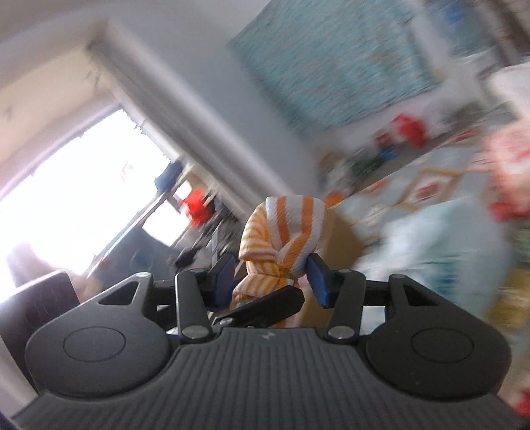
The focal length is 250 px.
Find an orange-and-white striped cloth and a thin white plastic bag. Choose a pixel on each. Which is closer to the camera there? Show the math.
Orange-and-white striped cloth: at (282, 232), depth ≈ 13.1 cm
Thin white plastic bag: at (418, 240), depth ≈ 26.3 cm
Comparison: 13.1 < 26.3
Closer to the camera: orange-and-white striped cloth
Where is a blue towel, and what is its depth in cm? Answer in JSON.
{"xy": [332, 63], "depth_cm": 143.9}
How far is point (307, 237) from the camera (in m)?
0.13
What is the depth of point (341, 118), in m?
1.67
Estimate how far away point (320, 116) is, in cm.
172.5
